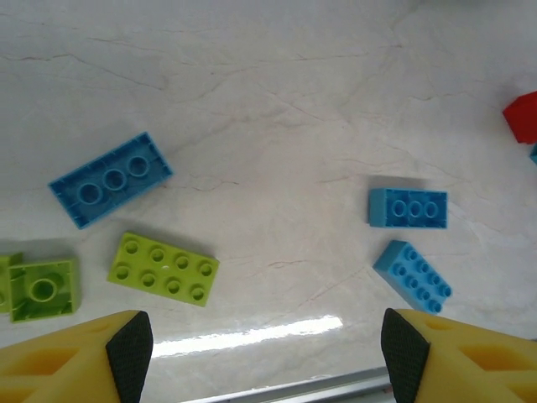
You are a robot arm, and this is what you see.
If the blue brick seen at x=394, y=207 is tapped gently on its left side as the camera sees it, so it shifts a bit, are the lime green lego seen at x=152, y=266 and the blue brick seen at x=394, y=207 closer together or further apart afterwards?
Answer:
further apart
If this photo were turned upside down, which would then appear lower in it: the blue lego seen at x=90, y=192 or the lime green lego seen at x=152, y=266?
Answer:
the blue lego
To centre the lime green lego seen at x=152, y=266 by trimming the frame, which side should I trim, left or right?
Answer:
right
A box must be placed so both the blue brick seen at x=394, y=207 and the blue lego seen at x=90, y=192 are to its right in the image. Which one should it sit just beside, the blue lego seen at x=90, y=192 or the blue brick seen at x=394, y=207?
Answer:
the blue lego
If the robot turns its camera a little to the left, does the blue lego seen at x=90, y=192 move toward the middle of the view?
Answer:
yes
